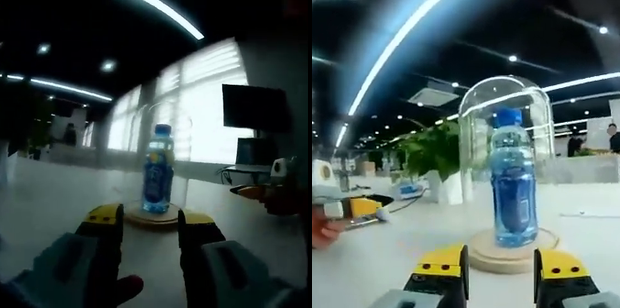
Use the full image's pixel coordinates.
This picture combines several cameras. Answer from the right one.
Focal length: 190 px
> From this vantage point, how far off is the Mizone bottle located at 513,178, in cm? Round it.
26 cm
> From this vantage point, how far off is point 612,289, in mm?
118 mm
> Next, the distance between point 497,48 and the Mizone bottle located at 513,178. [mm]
3135 mm
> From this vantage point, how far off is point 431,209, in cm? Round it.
64 cm
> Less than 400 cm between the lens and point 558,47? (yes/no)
Yes
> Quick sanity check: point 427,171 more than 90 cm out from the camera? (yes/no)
No
